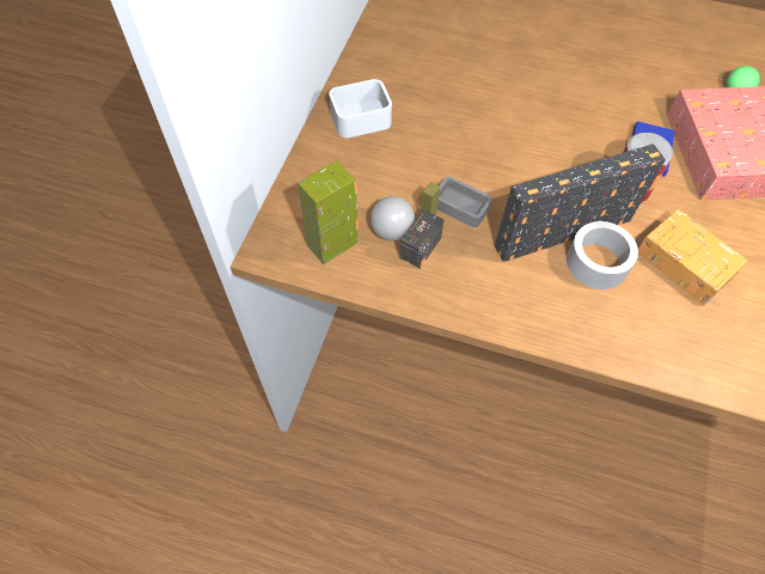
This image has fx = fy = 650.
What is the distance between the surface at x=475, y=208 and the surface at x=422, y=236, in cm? 14.3
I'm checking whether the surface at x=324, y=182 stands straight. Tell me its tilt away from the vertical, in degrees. 90
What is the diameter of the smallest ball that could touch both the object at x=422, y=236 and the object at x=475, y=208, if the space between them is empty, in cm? 4.9
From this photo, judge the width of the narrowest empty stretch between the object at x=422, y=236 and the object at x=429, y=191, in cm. 1.3
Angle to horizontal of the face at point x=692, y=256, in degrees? 0
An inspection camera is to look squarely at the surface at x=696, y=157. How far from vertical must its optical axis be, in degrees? 90
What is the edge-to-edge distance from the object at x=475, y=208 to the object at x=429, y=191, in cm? 1.1
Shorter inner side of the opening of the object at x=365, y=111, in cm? 7.1
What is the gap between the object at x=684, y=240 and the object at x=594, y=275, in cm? 2.3
